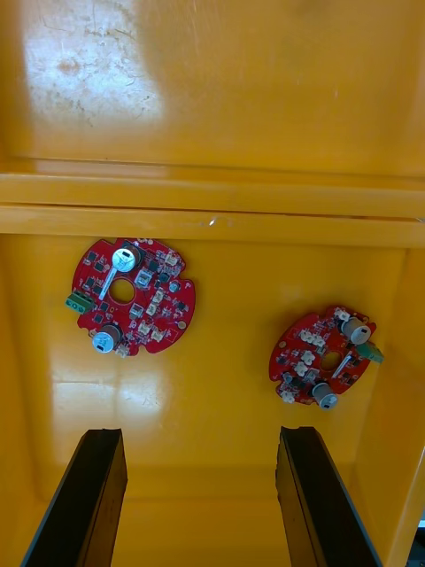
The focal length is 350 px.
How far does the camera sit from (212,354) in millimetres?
283

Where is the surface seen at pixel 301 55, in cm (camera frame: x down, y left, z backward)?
(-13.8, -6.1, -21.7)

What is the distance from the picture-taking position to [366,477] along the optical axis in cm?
31.5

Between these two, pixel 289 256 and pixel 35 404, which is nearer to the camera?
pixel 289 256

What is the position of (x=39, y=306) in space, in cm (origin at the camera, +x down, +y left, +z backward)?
(2.4, 12.6, -26.5)

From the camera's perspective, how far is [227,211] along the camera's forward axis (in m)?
0.183

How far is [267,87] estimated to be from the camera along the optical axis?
22.2 cm

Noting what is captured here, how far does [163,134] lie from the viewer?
22.9 centimetres

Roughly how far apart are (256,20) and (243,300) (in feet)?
0.605

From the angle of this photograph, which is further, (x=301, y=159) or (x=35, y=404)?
(x=35, y=404)

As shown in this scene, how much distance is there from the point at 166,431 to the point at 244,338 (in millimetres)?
112

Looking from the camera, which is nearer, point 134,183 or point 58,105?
point 134,183

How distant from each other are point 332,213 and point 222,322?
4.92 inches

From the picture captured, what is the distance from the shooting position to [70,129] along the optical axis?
22.5 cm

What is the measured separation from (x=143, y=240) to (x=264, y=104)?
0.394 ft

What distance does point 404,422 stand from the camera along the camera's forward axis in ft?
0.872

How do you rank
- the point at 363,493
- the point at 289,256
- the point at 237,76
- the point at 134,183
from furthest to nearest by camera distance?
the point at 363,493, the point at 289,256, the point at 237,76, the point at 134,183

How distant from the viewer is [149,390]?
29.2cm

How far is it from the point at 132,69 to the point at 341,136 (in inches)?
5.64

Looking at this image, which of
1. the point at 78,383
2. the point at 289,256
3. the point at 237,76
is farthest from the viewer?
the point at 78,383

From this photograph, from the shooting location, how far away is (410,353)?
0.262 m

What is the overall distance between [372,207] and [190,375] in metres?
0.187

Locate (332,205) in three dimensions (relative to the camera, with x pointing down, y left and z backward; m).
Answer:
(-0.037, -0.068, -0.184)
